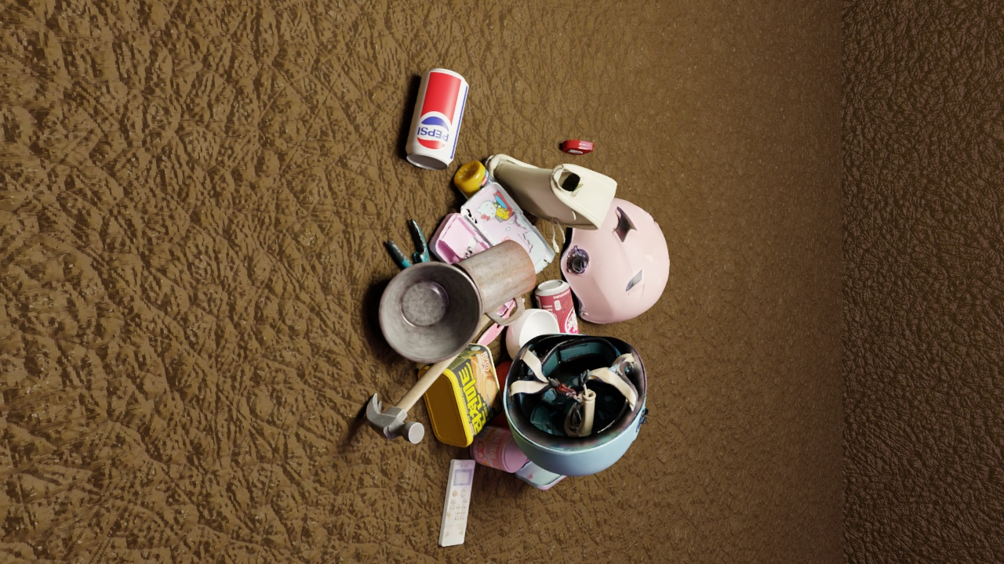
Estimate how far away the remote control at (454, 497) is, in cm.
116.2
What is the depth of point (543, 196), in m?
1.087
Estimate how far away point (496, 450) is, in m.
1.152
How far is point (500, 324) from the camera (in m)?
1.212
